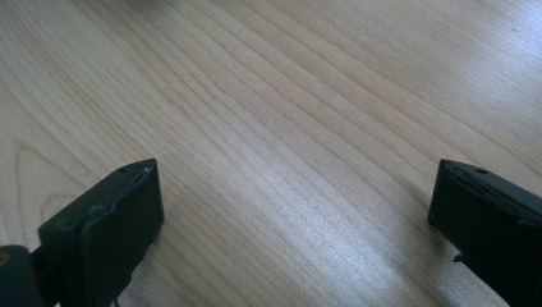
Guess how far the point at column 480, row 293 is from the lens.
87 millimetres.
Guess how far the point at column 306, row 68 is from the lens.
129 millimetres.
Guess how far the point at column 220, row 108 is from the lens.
119 millimetres.
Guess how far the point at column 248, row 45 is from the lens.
136 millimetres.
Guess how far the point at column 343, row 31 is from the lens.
140 millimetres.
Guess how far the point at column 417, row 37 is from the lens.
137 millimetres.
